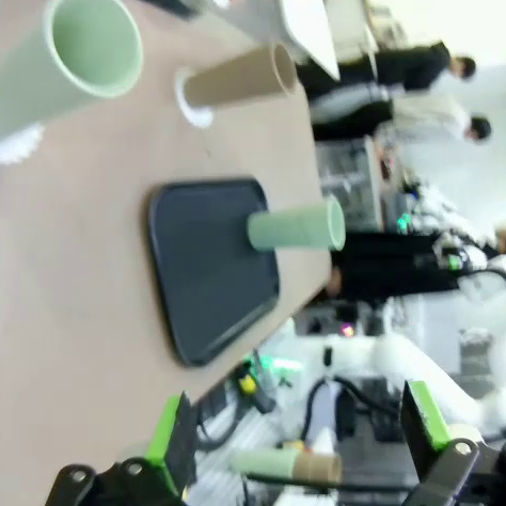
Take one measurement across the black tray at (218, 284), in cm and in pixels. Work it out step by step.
Real size ≈ 25.7 cm
Edge pixels: (201, 182), (228, 344)
Size in pixels = √((228 − 201)² + (344 − 182)²) = 164 px
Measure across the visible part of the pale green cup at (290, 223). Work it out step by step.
Real size ≈ 17.9 cm
Edge pixels: (248, 223), (344, 223)
Size in pixels = 344 − 248 = 96 px
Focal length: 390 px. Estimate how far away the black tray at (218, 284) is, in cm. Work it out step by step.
Depth = focal length × real size / size in pixels = 390 × 25.7 / 164 = 61.1 cm
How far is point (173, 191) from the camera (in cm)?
52.3
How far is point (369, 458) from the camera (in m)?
3.391
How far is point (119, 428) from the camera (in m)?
0.390
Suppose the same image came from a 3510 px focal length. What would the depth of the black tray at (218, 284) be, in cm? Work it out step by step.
Depth = focal length × real size / size in pixels = 3510 × 25.7 / 164 = 550.0 cm
